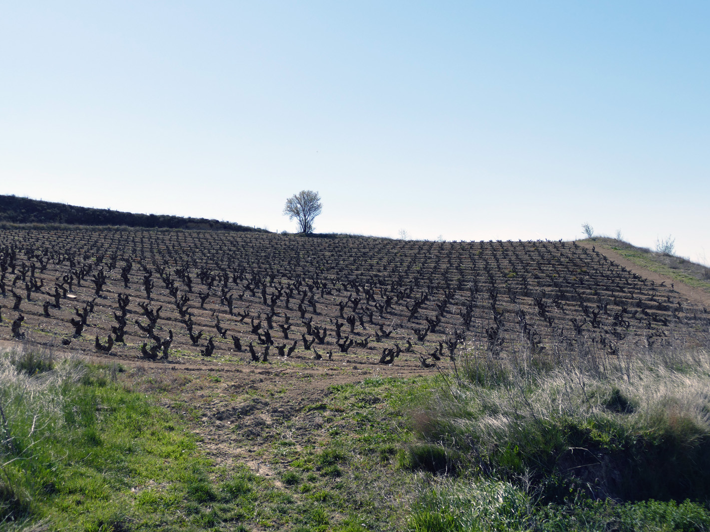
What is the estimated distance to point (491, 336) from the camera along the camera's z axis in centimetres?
1285

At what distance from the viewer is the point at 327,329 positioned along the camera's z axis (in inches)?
743

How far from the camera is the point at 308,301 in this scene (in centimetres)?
2424

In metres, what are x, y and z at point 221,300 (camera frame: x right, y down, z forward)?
(-6.23, 1.64, 21.81)

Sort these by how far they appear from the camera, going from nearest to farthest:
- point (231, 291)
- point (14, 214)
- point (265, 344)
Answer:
point (265, 344) < point (231, 291) < point (14, 214)

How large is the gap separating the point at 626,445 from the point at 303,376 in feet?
20.6

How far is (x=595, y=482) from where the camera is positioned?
5413mm

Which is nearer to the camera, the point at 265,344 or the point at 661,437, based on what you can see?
the point at 661,437

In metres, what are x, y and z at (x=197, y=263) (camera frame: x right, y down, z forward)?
(-11.94, -0.18, 35.55)

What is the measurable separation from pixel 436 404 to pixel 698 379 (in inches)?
177

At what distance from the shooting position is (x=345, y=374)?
10640 mm

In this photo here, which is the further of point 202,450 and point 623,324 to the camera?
point 623,324

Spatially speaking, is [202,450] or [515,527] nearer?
[515,527]

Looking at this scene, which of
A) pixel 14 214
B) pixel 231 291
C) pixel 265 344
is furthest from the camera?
pixel 14 214

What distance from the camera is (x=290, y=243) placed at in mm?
52669

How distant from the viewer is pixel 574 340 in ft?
39.0

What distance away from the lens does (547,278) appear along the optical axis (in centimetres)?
3363

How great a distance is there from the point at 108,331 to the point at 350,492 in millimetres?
12035

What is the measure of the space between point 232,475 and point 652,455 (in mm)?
5230

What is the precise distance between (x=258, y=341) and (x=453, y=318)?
36.0ft

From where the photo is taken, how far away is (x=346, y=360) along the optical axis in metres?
13.0

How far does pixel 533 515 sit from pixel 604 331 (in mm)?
15986

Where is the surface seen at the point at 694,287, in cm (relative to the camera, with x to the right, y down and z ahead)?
(2324, 148, 3199)
